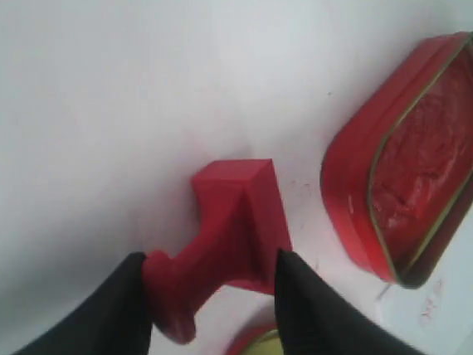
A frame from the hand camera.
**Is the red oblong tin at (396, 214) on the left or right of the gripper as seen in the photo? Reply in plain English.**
Right, I think.

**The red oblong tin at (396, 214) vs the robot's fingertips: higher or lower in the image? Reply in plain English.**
The red oblong tin at (396, 214) is higher in the image.

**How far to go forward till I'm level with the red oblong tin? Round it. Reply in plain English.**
8 centimetres ahead.

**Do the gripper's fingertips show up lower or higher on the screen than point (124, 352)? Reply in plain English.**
The gripper's fingertips are higher in the photo.

